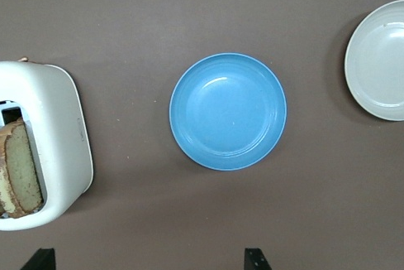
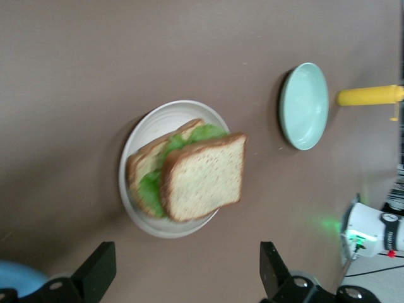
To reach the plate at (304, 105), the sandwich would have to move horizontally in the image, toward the right.
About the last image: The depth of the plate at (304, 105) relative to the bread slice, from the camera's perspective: farther.
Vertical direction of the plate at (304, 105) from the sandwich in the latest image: up
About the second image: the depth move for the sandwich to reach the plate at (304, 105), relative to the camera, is farther
